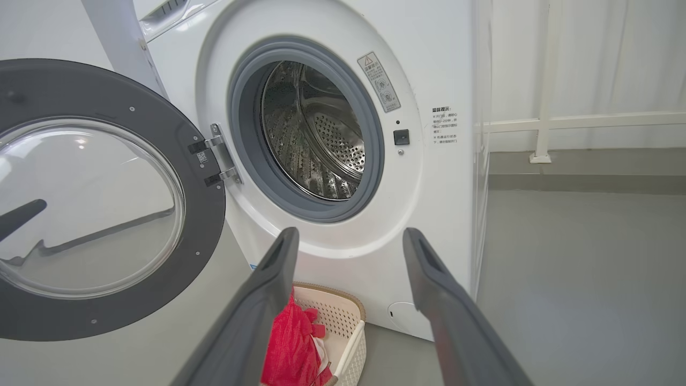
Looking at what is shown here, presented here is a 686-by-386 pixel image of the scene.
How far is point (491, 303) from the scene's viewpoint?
59.8cm

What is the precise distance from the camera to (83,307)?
414 mm

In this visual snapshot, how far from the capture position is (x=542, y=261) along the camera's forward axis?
0.677 metres

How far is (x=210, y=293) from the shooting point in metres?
0.861

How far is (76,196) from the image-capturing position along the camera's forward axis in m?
0.394

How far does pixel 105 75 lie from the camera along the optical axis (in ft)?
1.315

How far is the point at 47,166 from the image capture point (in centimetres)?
36.4

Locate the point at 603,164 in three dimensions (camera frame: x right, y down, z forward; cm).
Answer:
(91.1, -9.5, 87.6)

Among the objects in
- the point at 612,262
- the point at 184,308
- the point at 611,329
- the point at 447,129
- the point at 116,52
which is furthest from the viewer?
the point at 116,52

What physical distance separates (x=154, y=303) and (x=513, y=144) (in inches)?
48.97

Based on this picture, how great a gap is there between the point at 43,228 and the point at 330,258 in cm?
46.4

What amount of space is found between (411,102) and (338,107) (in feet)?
1.359

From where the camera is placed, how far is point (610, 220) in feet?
2.463

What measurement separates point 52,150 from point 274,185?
0.344 metres

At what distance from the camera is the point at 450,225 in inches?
15.08

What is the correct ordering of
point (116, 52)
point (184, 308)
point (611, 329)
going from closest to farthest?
1. point (611, 329)
2. point (184, 308)
3. point (116, 52)

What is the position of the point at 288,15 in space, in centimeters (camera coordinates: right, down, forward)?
(-7.3, -24.9, 36.6)

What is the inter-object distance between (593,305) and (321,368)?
1.944 ft

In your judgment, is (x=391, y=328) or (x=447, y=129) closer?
(x=447, y=129)

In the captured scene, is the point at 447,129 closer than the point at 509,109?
Yes

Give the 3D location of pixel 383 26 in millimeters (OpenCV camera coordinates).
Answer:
(50, -193, 304)

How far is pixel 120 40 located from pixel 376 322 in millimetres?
1889

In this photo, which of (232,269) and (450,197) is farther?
(232,269)
